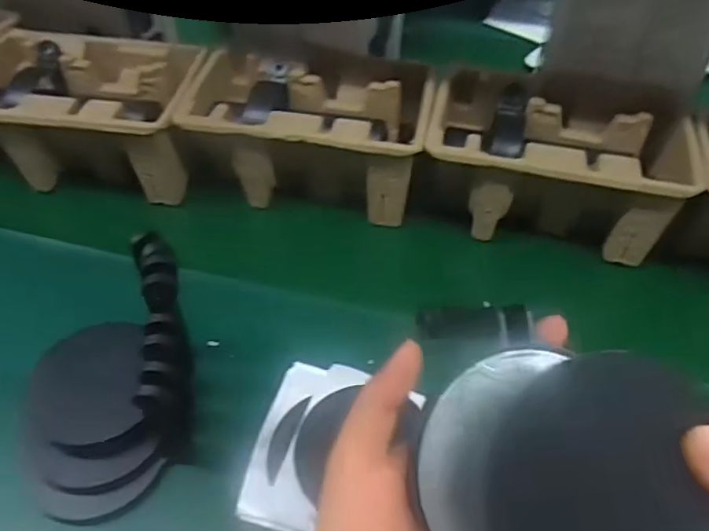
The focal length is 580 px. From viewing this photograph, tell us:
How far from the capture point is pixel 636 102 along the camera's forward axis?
57.1cm

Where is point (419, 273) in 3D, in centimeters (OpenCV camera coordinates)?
(7.2, 0.9, 64.7)

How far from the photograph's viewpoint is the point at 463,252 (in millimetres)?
638

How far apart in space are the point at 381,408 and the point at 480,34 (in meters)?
0.764

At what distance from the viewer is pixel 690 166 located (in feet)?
1.579

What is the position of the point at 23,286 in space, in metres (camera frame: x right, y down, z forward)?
(-0.494, 0.031, 0.874)

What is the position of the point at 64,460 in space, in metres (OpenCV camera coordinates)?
(-0.200, 0.135, 0.404)

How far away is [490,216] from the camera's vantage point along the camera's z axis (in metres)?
0.550

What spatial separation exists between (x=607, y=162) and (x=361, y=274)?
0.895ft

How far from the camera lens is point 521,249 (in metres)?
0.618

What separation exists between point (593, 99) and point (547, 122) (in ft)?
0.223

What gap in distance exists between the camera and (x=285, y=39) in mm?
584

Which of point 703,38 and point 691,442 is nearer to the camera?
point 691,442

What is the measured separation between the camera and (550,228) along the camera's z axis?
58.1 centimetres

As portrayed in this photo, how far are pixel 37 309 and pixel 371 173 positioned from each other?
626mm

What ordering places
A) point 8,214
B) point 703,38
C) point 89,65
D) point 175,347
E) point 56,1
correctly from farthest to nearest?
point 8,214
point 56,1
point 89,65
point 703,38
point 175,347

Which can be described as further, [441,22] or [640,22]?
[441,22]

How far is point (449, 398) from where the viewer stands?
0.775ft

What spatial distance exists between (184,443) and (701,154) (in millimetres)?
475

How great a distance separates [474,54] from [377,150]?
455 millimetres

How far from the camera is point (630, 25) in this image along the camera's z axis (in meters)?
0.531

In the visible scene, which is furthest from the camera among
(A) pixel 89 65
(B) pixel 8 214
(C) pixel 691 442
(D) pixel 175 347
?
(B) pixel 8 214

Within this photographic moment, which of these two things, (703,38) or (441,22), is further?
(441,22)
